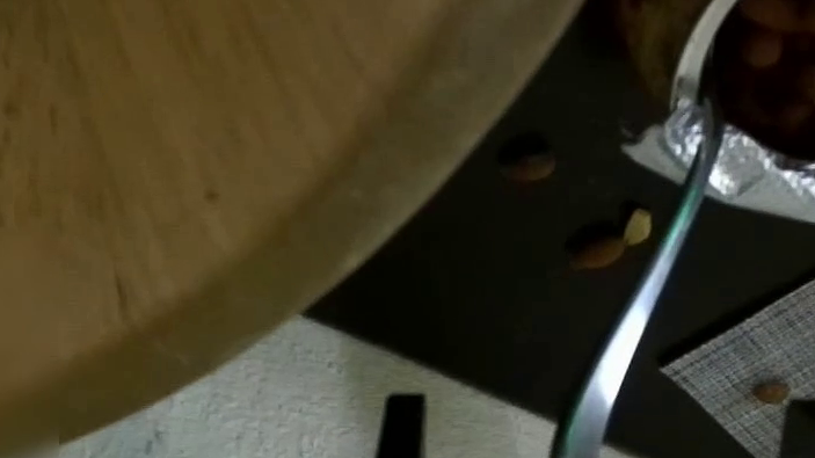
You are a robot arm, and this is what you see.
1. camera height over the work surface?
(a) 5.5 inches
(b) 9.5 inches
(b)
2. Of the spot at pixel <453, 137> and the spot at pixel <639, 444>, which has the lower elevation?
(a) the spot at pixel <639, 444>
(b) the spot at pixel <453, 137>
(a)
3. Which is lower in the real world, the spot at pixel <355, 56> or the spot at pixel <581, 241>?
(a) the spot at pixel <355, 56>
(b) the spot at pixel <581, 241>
(b)
